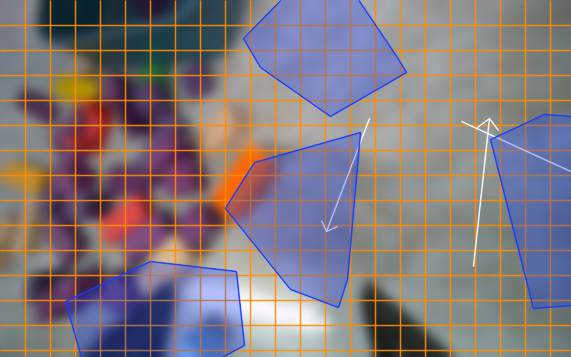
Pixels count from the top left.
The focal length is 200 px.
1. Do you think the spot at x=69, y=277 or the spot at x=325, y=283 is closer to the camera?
the spot at x=325, y=283
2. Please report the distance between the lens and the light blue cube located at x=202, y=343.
193 mm
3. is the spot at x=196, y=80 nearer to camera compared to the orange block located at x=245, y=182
no
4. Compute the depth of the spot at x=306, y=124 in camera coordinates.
218 mm
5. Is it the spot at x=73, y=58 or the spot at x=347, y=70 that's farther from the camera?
the spot at x=73, y=58
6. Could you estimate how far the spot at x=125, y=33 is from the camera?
198 mm
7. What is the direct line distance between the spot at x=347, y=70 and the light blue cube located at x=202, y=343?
296 mm
